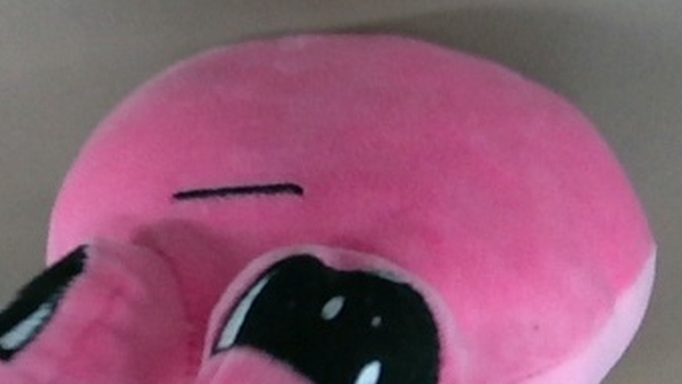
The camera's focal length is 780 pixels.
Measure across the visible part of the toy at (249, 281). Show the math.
Real size ≈ 16.4 cm
Edges: (46, 248), (626, 344)
Size in the image = sqrt((626 - 46)^2 + (344 - 248)^2) = 588 px
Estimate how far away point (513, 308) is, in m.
0.180
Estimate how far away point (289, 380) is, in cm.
15.0
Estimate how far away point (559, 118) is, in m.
0.222
